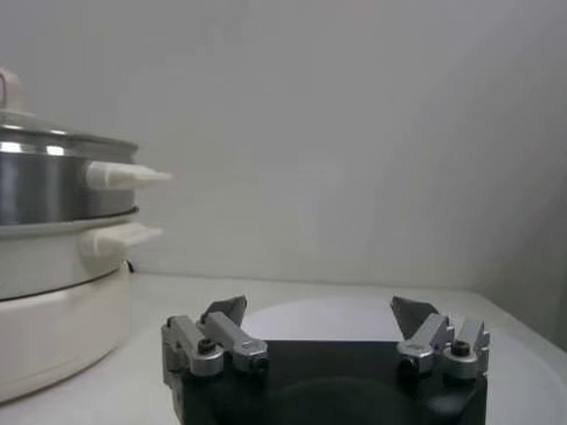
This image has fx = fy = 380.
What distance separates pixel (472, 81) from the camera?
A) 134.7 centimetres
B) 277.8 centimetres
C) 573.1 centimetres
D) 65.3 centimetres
D)
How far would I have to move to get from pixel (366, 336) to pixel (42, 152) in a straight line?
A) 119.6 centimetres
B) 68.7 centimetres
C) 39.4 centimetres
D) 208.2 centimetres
C)
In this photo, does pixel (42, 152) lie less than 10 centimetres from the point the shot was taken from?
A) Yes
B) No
B)
